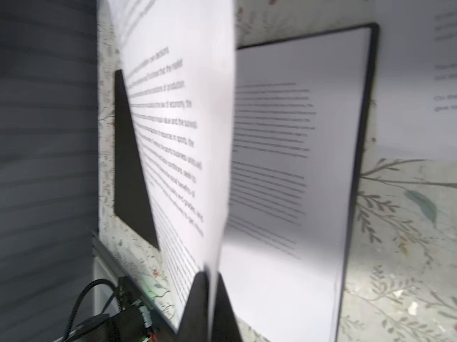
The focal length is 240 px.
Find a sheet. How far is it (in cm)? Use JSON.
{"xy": [300, 85], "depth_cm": 22.4}
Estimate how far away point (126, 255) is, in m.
0.538
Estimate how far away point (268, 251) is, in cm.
26.2
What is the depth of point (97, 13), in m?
0.611
